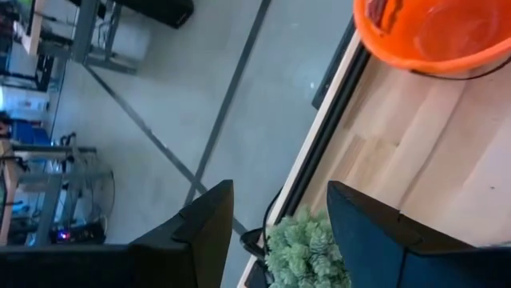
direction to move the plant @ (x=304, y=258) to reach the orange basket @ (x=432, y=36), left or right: right
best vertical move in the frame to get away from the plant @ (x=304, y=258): up
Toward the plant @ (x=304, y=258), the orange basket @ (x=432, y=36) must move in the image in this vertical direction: down.
